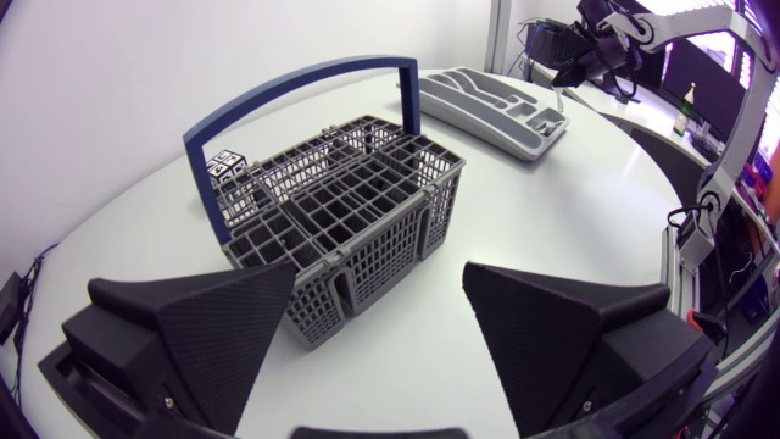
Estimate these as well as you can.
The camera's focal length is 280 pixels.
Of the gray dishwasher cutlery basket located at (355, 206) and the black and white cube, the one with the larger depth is the black and white cube.
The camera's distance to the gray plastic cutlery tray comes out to 19.8 inches.
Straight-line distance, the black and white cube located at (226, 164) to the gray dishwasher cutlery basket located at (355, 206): 10.6 inches.
